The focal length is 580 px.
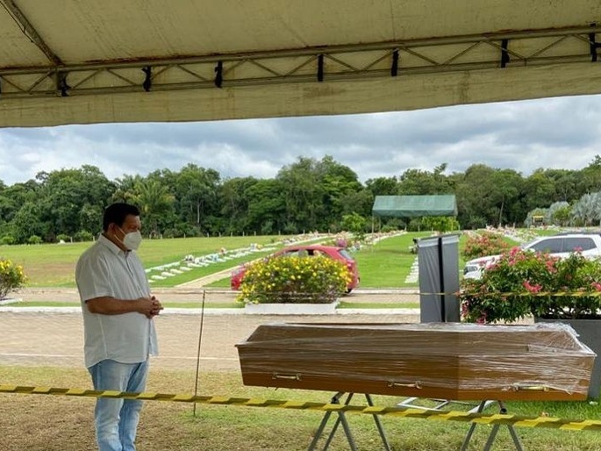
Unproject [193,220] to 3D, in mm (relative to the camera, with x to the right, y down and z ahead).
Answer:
(-10128, -452, 54601)

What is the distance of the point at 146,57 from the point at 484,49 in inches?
107

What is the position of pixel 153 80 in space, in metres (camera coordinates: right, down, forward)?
(-1.25, -1.23, 4.89)

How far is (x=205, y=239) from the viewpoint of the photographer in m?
51.0

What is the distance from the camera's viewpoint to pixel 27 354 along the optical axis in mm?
8151

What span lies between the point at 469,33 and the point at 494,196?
54358mm

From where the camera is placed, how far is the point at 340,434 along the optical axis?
426 cm

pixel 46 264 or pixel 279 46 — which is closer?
pixel 279 46

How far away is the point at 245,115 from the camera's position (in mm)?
4899

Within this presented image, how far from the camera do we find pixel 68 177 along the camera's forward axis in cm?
5614

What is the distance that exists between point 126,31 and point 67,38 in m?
0.52

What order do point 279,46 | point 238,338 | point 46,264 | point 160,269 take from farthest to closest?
point 46,264
point 160,269
point 238,338
point 279,46

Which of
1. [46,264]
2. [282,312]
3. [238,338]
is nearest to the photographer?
[238,338]

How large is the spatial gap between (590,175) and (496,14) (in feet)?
231

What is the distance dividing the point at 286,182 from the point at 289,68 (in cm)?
5143

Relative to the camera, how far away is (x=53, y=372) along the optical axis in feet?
22.1

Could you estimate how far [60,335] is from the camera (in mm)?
9948

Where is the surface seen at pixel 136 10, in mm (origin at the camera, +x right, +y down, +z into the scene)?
(-1211, -1589, 4259)

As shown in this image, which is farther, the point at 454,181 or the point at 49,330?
the point at 454,181

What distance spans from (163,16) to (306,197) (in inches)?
2035

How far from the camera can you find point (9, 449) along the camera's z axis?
4142mm

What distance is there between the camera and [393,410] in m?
2.71

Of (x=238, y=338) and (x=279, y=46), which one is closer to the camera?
(x=279, y=46)
